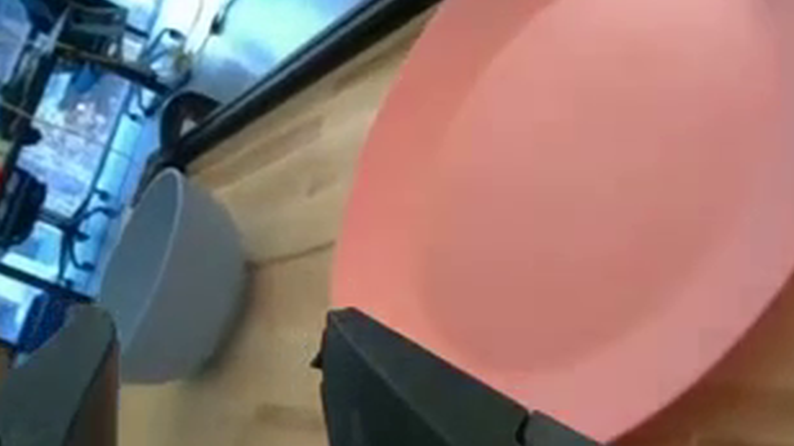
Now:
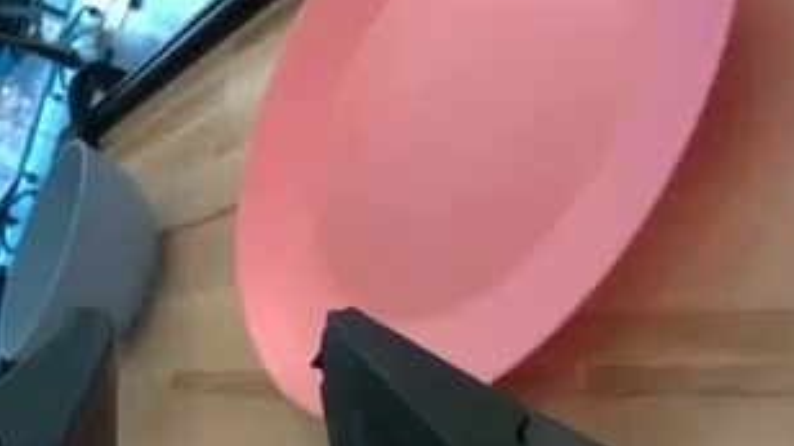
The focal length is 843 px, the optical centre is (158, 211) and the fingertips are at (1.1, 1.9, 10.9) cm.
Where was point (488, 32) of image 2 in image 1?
[608, 91]
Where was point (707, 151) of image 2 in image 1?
out of view
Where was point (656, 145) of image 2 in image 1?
[791, 218]
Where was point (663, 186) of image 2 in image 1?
out of view
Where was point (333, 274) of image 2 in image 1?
[433, 320]
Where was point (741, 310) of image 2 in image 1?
out of view
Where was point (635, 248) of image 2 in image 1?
[765, 321]
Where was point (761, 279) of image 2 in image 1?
out of view
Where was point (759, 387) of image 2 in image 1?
out of view
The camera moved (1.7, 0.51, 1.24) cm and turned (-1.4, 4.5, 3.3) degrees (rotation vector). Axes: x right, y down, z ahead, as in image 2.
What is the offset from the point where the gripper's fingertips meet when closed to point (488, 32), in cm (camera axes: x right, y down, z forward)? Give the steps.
Match in image 1: (608, 91)
Lens distortion: small, but there's too little parallax to triangulate reliably
Depth by eye ≈ 30.9 cm
Right of the camera = (x − centre x) × depth / focal length = (488 − 158) × 30.9 / 843 = 12.1 cm
Down from the camera = (y − centre y) × depth / focal length = (32 − 211) × 30.9 / 843 = -6.6 cm
Offset = (right, down, depth) − fingertips = (12.1, -6.6, 30.9) − (1.1, 1.9, 10.9) = (11.0, -8.5, 20.0) cm
Between the fingers? no
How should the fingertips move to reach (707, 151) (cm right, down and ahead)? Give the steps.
Match in image 1: out of view, so can't triangulate
Depth by eye ≈ 21.2 cm
Right of the camera ≈ 14.0 cm
Down from the camera ≈ -1.5 cm
Offset = (right, down, depth) − fingertips = (14.0, -1.5, 21.2) − (1.1, 1.9, 10.9) = (12.9, -3.4, 10.3) cm
Between the fingers? no
